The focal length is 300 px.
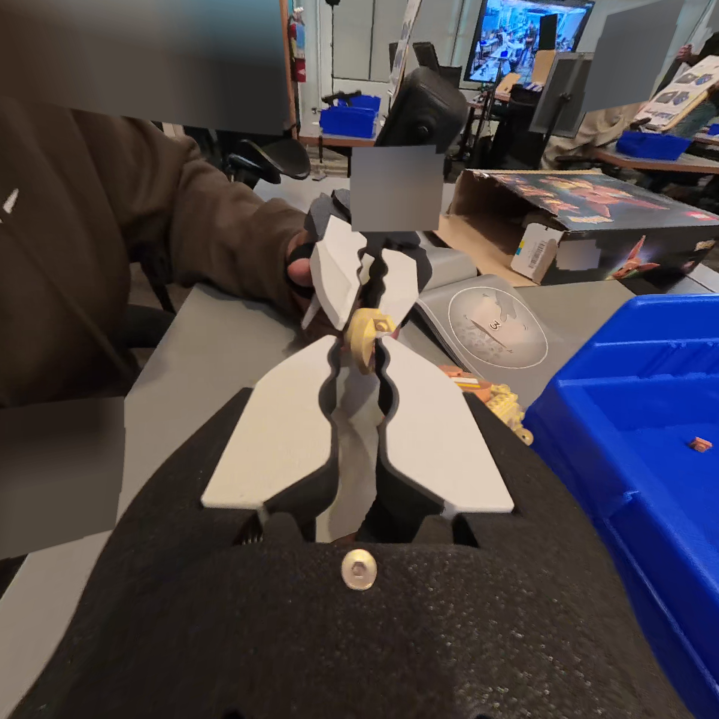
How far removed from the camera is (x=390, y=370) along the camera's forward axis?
10.5 cm

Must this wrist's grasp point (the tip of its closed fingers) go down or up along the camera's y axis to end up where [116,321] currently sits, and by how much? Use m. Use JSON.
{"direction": "up", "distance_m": 0.028}

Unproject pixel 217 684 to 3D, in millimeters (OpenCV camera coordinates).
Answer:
(-18, 42, 38)

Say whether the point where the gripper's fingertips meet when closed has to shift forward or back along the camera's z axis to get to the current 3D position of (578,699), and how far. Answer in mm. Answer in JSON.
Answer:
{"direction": "back", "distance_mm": 106}

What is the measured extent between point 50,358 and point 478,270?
1.399 ft

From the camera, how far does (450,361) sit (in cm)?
29.1

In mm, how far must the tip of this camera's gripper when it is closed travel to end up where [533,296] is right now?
333

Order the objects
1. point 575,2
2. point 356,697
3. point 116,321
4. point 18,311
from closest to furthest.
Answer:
point 356,697
point 18,311
point 116,321
point 575,2

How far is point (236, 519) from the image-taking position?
0.060m

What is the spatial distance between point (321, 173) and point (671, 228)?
2.133ft

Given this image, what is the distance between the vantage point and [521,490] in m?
0.067

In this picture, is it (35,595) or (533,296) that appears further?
(533,296)

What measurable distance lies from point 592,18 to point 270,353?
6885 mm

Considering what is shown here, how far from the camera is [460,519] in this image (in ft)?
0.205

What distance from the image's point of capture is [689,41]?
3.907 metres

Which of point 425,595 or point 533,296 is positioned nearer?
point 425,595

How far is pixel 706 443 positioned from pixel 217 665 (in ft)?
0.948

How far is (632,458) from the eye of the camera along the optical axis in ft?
0.456

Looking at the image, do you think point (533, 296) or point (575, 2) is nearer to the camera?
point (533, 296)

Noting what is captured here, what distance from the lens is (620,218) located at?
0.396m

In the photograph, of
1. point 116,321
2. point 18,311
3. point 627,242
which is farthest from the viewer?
point 627,242

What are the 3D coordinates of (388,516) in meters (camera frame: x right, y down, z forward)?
(0.018, 0.096, 0.184)

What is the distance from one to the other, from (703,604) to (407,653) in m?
0.141

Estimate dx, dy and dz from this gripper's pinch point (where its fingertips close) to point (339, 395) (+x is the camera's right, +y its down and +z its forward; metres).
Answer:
(-0.016, 0.039, 0.107)

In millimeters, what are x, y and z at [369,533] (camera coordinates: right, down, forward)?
(6, 103, 178)

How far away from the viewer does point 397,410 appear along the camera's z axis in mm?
88

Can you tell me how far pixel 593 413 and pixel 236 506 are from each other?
17.4 cm
